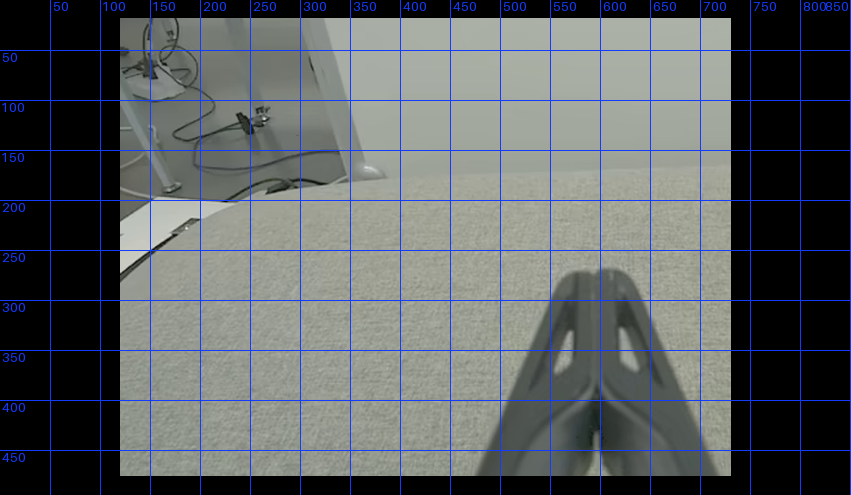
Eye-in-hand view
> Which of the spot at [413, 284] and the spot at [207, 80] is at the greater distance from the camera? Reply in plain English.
That's the spot at [207, 80].
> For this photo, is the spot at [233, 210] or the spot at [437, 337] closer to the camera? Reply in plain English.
That's the spot at [437, 337].
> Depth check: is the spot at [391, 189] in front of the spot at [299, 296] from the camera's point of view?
no
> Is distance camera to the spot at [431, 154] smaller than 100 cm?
yes
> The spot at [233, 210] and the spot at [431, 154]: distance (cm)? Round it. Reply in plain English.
Roughly 28 cm in a straight line.
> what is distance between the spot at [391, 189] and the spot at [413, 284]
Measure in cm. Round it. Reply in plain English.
Around 15 cm.
